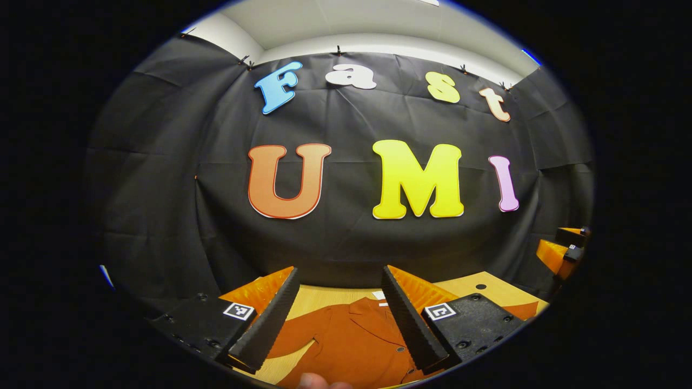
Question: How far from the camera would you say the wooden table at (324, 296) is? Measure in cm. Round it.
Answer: roughly 56 cm

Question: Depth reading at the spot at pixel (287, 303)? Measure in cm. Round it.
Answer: roughly 10 cm

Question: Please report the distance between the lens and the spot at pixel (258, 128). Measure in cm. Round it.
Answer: roughly 66 cm

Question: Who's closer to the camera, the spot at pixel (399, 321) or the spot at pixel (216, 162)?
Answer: the spot at pixel (399, 321)

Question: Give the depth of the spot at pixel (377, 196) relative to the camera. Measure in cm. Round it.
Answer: roughly 62 cm

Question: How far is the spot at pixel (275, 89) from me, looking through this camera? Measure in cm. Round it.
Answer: roughly 68 cm

